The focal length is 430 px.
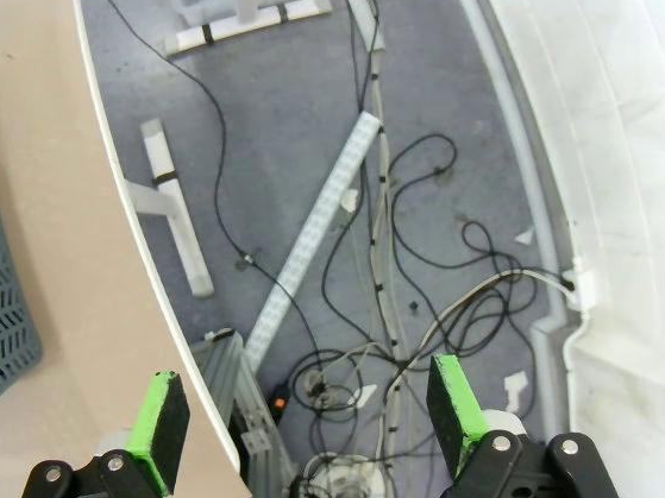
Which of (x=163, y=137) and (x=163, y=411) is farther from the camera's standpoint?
(x=163, y=137)

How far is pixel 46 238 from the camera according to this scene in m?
0.303

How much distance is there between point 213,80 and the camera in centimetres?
115.1

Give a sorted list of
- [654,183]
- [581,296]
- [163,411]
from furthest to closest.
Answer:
[581,296] → [654,183] → [163,411]

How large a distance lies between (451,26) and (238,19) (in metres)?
0.659

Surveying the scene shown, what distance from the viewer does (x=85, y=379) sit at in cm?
31.4

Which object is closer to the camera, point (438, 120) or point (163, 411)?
point (163, 411)

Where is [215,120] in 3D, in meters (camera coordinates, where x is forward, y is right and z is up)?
(1.159, -0.327, 0.364)

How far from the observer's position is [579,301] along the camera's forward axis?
1.225 m

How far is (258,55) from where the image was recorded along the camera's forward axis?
1162 millimetres

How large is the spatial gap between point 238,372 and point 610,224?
1074 millimetres

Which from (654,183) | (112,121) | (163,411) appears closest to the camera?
(163,411)

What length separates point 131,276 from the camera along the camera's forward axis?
31.5 cm

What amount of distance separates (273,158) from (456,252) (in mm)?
604

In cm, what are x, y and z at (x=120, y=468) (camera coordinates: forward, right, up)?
(8.0, -4.8, -4.9)

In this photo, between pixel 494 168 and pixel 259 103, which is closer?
pixel 259 103

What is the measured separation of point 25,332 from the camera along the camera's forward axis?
288mm

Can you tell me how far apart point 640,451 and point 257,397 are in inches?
45.20

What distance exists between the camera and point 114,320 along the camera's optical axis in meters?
0.315

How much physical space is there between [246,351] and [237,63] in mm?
828

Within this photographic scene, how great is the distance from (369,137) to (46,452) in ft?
3.508

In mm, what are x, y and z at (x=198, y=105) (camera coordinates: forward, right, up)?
(1150, -381, 412)

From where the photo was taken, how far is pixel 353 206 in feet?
3.971
